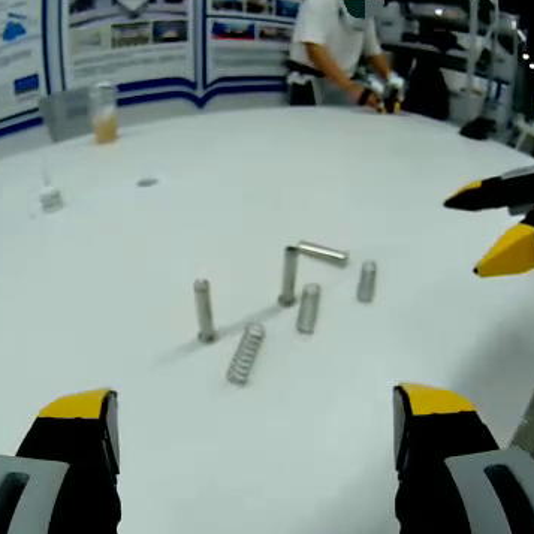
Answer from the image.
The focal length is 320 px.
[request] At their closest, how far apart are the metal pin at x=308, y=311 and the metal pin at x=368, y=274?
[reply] 1.7in.
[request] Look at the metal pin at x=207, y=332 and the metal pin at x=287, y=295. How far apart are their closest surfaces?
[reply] 2.7in.
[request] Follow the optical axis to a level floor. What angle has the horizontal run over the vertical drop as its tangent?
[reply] 53 deg.
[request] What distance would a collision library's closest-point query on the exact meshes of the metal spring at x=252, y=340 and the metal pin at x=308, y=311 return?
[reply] 1.2in.
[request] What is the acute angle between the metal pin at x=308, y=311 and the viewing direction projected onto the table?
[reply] 11 deg.
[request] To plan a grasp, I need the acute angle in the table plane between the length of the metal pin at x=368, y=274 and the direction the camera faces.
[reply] 20 deg.
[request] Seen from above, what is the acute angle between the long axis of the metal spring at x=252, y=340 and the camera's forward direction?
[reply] 15 deg.
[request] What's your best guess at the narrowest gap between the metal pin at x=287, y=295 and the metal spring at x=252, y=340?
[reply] 1.5in.
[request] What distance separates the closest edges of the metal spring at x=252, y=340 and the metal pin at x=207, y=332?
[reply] 0.7in.
